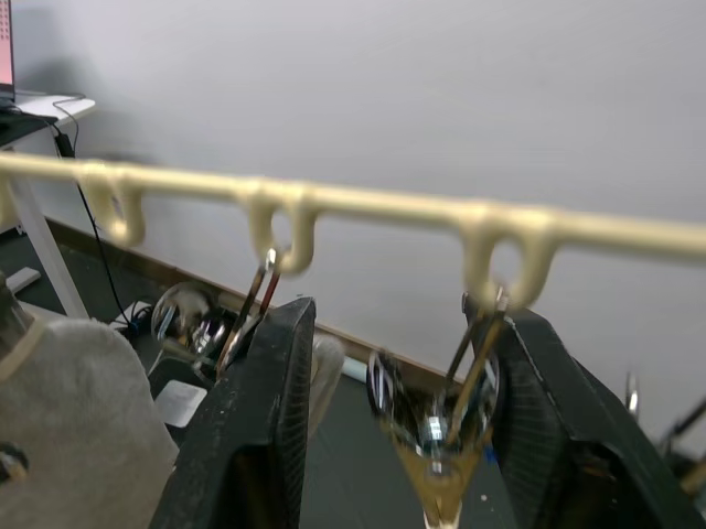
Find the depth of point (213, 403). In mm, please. In camera coordinates, point (213, 403) has a depth of 66 mm.
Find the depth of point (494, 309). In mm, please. In camera coordinates, point (494, 309) has a depth of 86 mm.
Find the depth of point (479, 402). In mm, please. In camera coordinates, point (479, 402) has a depth of 80 mm.
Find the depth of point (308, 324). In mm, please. In camera coordinates, point (308, 324) has a depth of 90 mm.
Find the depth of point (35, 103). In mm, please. In camera coordinates, point (35, 103) has a depth of 947 mm.
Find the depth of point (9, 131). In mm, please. In camera coordinates, point (9, 131) has a depth of 835 mm.
